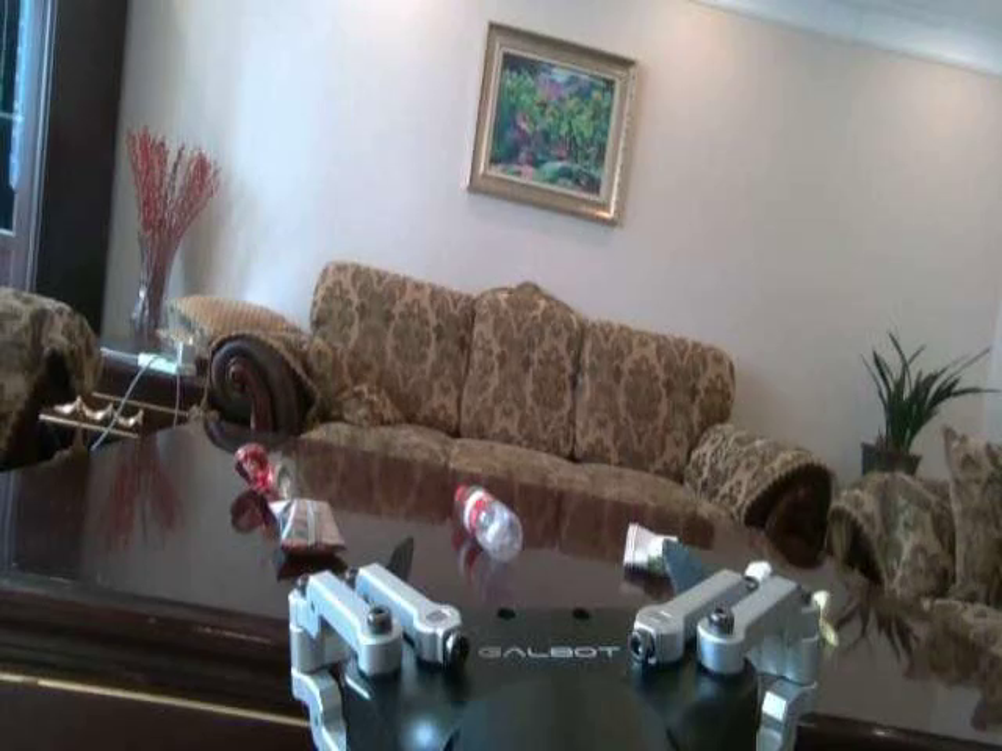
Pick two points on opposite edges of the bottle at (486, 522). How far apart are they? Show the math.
Actual size ≈ 7.3 cm
Endpoints: (473, 536), (503, 506)
Size in the image = √((503 − 473)² + (536 − 506)²) = 42 px
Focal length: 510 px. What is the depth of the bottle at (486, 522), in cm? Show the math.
Distance = focal length × actual size / size in the image = 510 × 7.3 / 42 = 88.6 cm
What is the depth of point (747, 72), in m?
2.693
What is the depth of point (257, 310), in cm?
232.8
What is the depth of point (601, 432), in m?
2.352
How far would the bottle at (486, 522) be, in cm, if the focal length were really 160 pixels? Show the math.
Distance = focal length × actual size / size in the image = 160 × 7.3 / 42 = 27.8 cm
